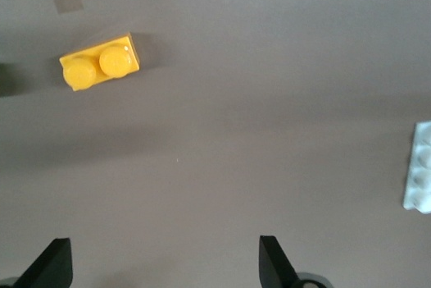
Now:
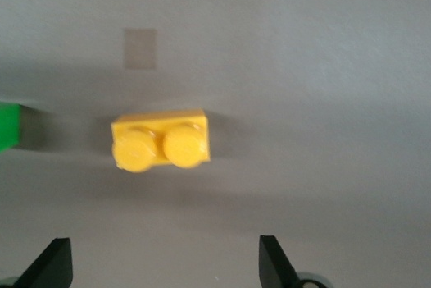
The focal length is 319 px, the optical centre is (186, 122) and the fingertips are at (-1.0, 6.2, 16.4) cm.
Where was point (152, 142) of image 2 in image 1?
[91, 64]
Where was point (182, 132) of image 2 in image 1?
[110, 51]
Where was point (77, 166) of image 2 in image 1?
[45, 99]
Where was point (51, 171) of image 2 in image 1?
[27, 108]
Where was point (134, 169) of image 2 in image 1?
[84, 87]
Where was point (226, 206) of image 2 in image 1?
[168, 104]
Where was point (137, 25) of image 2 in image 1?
out of view
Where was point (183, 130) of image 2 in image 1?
[111, 49]
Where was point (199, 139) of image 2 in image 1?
[125, 54]
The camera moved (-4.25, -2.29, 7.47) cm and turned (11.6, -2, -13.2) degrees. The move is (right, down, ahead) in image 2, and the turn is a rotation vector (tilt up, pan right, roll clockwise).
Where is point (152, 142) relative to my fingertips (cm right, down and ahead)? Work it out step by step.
Match in image 1: (91, 64)
Lens distortion: small
Corrected for the turn = (91, 64) rotated by (-11.6, 2, 13.2) degrees = (113, 111)
Disparity in x = 113 - 152 = -39 px
Pixels from centre = 113 - 186 = -73 px
Depth = (focal length * move right - pixels from centre * move ahead) / disparity = (319 * (-4.25) - (-73) * 7.47) / (-39) = (-1355.75 - (-545.31)) / (-39) = -810.44 / (-39) = 20.8 cm
Right of the camera = (x - centre x) * depth / focal length = (152 - 186) * 20.8 / 319 = -2.2 cm
Down from the camera = (y - centre y) * depth / focal length = (142 - 122) * 20.8 / 319 = 1.3 cm
Offset = (right, down, depth) - fingertips = (-2.2, 1.3, 20.8) - (-1.0, 6.2, 16.4) = (-1.2, -4.9, 4.4) cm
Between the fingers? no
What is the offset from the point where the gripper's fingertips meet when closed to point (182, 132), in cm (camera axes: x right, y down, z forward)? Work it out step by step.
Match in image 1: (110, 51)
Lens distortion: small
Corrected for the turn = (110, 51) rotated by (-11.6, 2, 13.2) degrees = (134, 103)
Disparity in x = 134 - 182 = -48 px
Pixels from centre = 134 - 186 = -52 px
Depth = (focal length * move right - pixels from centre * move ahead) / disparity = (319 * (-4.25) - (-52) * 7.47) / (-48) = (-1355.75 - (-388.44)) / (-48) = -967.31 / (-48) = 20.2 cm
Right of the camera = (x - centre x) * depth / focal length = (182 - 186) * 20.2 / 319 = -0.3 cm
Down from the camera = (y - centre y) * depth / focal length = (132 - 122) * 20.2 / 319 = 0.6 cm
Offset = (right, down, depth) - fingertips = (-0.3, 0.6, 20.2) - (-1.0, 6.2, 16.4) = (0.7, -5.6, 3.8) cm
Between the fingers? no
